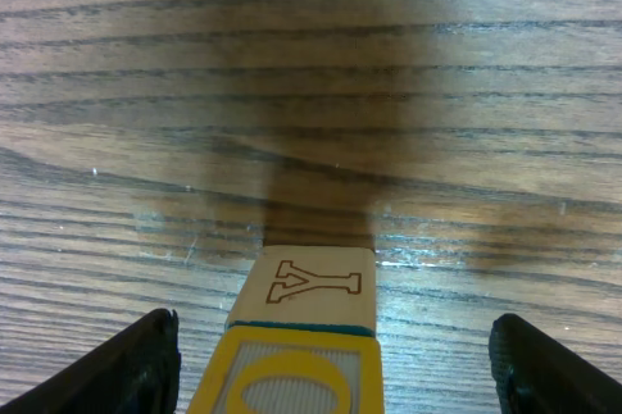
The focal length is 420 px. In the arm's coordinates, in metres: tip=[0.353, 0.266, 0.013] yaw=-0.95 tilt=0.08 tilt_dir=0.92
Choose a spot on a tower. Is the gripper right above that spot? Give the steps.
Tower: pixel (304, 337)
Going straight down, the gripper lands at: (348, 286)
Error right in the image ≈ -0.008 m
Error up in the image ≈ 0.012 m, after correcting for the viewing angle (in raw pixels, the point is below the landing spot)
Image right, in the arm's axes = (cos(yaw), sin(yaw)) = (cos(-0.95), sin(-0.95)) = (0.582, -0.813)
Image up, in the arm's axes = (-sin(yaw), cos(yaw)) = (0.813, 0.582)
Move = error right · image right + error up · image up = -0.008 · (0.582, -0.813) + 0.012 · (0.813, 0.582) = (0.005, 0.013) m
New position = tip + move = (0.353, 0.266) + (0.005, 0.013) = (0.358, 0.279) m
Distance to move = √(0.005² + 0.013²) = 0.014 m
Lined up (within 0.02 m)? 0.014 < 0.02, so yes
